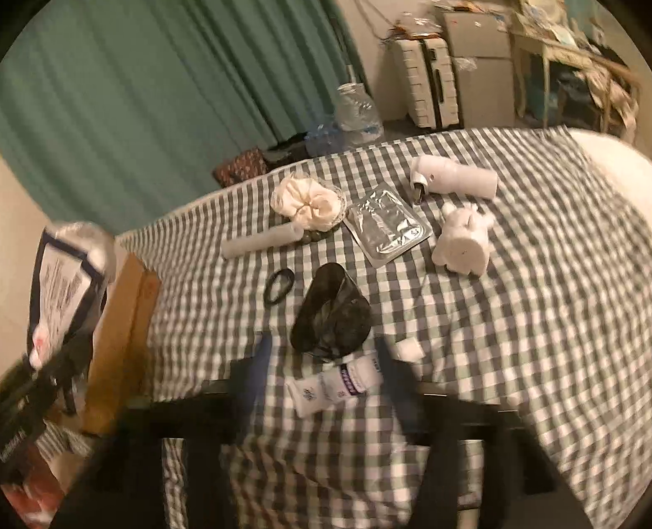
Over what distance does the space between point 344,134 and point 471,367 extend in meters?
1.352

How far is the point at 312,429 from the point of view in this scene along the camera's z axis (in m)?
0.165

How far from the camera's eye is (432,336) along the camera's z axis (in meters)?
0.177

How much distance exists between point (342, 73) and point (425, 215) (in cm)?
166.9

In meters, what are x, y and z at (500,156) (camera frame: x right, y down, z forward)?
(0.218, -0.136, 0.246)

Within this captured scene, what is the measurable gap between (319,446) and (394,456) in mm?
55

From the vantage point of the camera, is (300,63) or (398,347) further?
(300,63)

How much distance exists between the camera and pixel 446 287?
195 mm

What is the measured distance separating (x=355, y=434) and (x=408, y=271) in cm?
14.1

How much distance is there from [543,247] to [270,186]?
355 mm

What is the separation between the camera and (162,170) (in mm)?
895

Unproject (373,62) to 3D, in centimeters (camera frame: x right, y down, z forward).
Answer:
(30.6, -128.8, 124.8)

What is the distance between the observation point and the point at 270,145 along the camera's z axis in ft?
5.892

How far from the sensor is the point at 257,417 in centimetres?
18.7

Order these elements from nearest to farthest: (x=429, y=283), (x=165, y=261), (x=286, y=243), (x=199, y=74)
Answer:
(x=429, y=283), (x=286, y=243), (x=165, y=261), (x=199, y=74)

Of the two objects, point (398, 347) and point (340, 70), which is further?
point (340, 70)

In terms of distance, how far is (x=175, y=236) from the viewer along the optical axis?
40.0 cm

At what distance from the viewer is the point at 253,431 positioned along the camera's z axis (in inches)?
7.08

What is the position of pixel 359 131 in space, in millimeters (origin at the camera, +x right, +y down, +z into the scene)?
(176, -696, 1210)

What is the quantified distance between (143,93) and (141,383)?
1224 mm

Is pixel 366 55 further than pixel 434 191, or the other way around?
pixel 366 55

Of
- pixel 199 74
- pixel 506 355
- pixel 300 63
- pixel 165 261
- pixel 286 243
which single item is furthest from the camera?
pixel 300 63

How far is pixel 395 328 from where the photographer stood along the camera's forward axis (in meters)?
0.192
